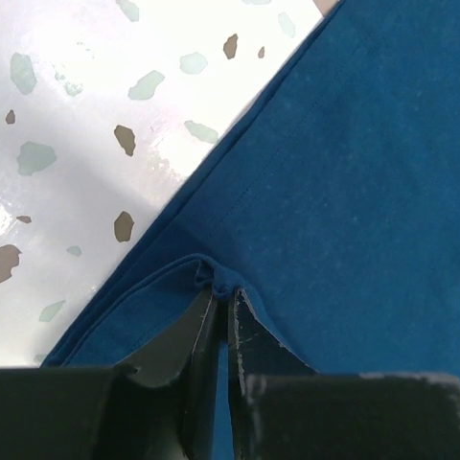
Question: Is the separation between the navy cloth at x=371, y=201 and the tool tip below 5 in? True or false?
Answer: true

